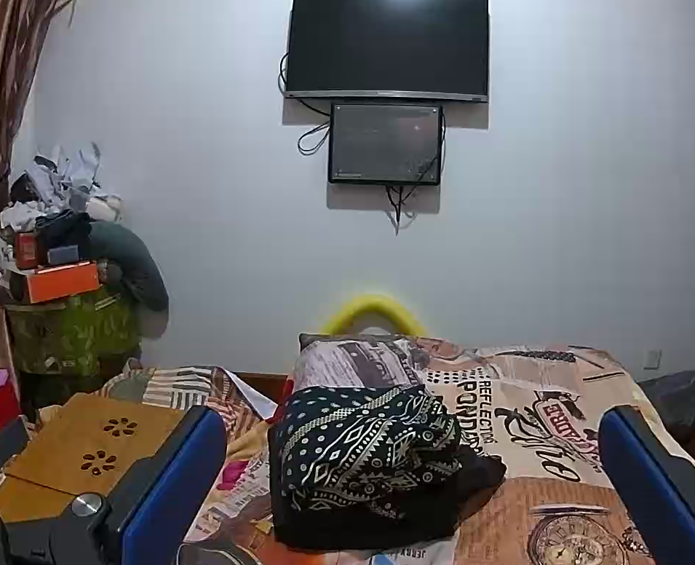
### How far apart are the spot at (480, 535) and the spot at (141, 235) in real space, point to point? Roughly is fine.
1.7 metres

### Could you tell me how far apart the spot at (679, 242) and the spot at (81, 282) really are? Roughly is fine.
2.4 metres

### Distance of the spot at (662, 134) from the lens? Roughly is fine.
1.4 metres

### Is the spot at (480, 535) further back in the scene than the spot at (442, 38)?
No

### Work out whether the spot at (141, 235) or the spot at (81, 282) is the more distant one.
The spot at (141, 235)

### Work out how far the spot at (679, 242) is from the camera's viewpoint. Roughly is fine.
1.5 metres

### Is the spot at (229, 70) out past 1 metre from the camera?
Yes

